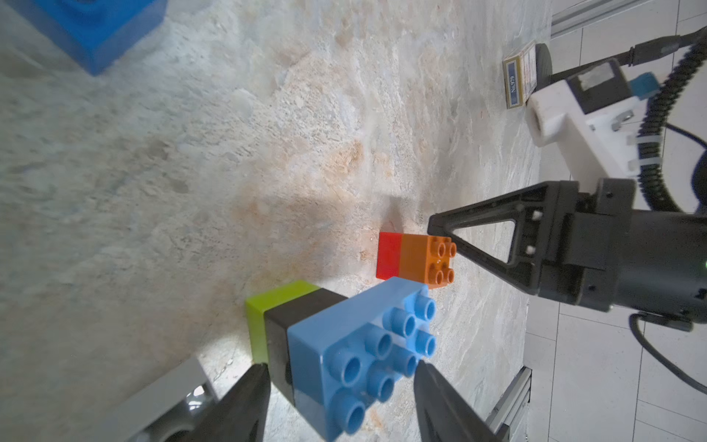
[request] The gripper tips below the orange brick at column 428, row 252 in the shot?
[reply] Yes.
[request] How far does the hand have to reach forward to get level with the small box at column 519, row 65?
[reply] 30.4 cm.
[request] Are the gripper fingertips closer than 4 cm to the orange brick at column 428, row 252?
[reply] No.
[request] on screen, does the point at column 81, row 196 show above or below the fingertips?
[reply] Above.
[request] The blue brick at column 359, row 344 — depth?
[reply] 7.9 cm.
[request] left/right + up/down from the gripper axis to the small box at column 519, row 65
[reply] Right by 22.2 cm / up by 12.4 cm.
